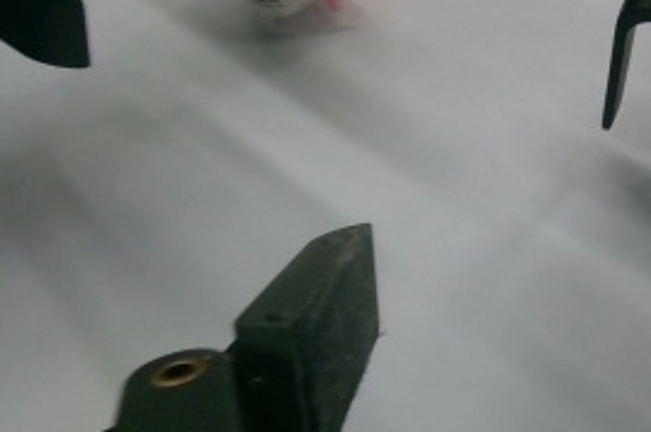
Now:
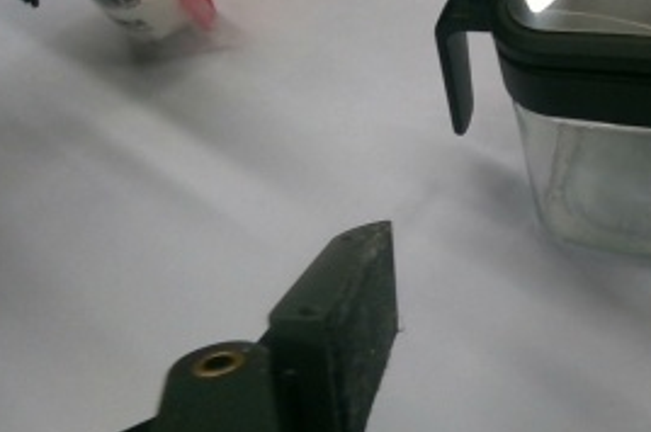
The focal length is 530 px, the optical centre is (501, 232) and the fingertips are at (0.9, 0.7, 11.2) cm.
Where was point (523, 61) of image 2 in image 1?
out of view
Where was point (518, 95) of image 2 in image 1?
out of view
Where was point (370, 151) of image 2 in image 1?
[500, 141]
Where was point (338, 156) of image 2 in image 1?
[467, 143]
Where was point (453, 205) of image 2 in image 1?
[589, 200]
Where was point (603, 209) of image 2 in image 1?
out of view
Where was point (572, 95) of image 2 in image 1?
out of view
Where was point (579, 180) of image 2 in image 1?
out of view
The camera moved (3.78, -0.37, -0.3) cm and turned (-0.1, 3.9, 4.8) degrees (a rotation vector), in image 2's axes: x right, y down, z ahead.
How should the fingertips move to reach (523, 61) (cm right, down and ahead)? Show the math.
Same point in image 1: out of view, so can't triangulate
Estimated depth ≈ 12.0 cm
Right of the camera = (x - centre x) × depth / focal length = (523 - 501) × 12.0 / 530 = 0.5 cm
Down from the camera = (y - centre y) × depth / focal length = (61 - 232) × 12.0 / 530 = -3.9 cm
Offset = (right, down, depth) - fingertips = (0.5, -3.9, 12.0) - (0.9, 0.7, 11.2) = (-0.4, -4.6, 0.8) cm
Would the fingertips close on that exact spot? no
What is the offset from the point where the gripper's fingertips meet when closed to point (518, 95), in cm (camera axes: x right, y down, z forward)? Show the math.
Same point in image 1: out of view, so can't triangulate
Estimated depth ≈ 13.0 cm
Right of the camera = (x - centre x) × depth / focal length = (518 - 501) × 13.0 / 530 = 0.4 cm
Down from the camera = (y - centre y) × depth / focal length = (95 - 232) × 13.0 / 530 = -3.4 cm
Offset = (right, down, depth) - fingertips = (0.4, -3.4, 13.0) - (0.9, 0.7, 11.2) = (-0.5, -4.1, 1.8) cm
Would the fingertips close on that exact spot? no
